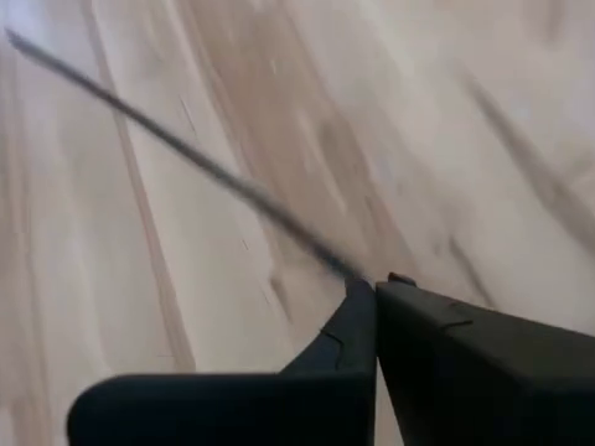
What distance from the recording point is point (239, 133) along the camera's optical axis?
191mm

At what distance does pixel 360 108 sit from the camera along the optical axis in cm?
17.0

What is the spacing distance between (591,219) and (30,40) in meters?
0.322

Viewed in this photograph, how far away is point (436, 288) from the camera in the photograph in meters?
0.144

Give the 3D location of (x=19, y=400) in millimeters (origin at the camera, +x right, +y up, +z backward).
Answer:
(-135, -87, -208)

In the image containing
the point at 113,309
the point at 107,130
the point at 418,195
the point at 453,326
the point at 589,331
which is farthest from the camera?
the point at 107,130

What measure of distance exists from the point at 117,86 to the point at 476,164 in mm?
192

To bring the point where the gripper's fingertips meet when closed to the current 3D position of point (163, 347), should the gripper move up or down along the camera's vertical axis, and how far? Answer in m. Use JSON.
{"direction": "down", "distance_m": 0.036}

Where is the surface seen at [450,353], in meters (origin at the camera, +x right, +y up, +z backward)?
(0.023, -0.020, -0.059)

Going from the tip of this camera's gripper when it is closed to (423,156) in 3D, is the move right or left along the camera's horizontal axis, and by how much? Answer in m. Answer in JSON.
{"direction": "right", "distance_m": 0.029}

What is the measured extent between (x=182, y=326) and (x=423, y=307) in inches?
5.05

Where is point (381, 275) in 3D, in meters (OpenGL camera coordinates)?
(0.033, -0.020, -0.152)

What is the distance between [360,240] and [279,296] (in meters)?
0.041

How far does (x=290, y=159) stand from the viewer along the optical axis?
0.178 meters

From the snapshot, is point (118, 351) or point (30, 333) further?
point (30, 333)

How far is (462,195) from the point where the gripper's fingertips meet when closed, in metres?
0.064

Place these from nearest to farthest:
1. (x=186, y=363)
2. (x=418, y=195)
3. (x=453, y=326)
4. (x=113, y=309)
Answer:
(x=453, y=326) → (x=418, y=195) → (x=186, y=363) → (x=113, y=309)

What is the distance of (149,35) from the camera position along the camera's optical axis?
0.227 meters

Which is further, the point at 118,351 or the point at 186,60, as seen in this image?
the point at 186,60

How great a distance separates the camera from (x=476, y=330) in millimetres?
62

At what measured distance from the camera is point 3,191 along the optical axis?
0.803ft

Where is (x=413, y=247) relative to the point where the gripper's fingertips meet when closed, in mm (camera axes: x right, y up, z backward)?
(23, 10, -42)

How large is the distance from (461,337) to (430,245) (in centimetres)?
9.2

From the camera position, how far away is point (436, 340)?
6.4cm

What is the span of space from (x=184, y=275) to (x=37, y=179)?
116 millimetres

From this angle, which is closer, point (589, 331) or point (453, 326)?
point (453, 326)

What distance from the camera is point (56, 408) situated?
0.199 metres
